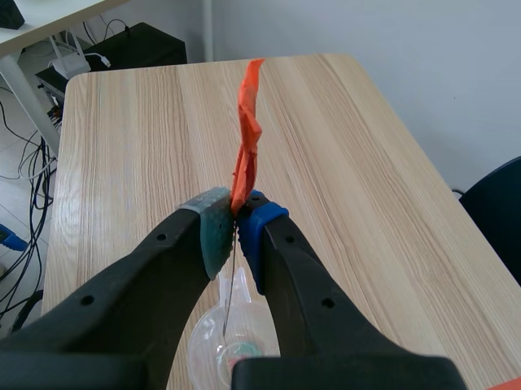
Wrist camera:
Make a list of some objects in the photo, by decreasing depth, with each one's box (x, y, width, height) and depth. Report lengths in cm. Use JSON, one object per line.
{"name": "black box", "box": [36, 23, 151, 81], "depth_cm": 113.0}
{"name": "white power adapter", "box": [52, 53, 39, 27], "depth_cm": 99.4}
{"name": "black cable", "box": [10, 289, 33, 44], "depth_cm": 60.8}
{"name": "dark blue chair", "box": [459, 157, 62, 128], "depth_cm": 56.2}
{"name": "clear plastic cup", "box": [188, 267, 91, 123], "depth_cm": 33.7}

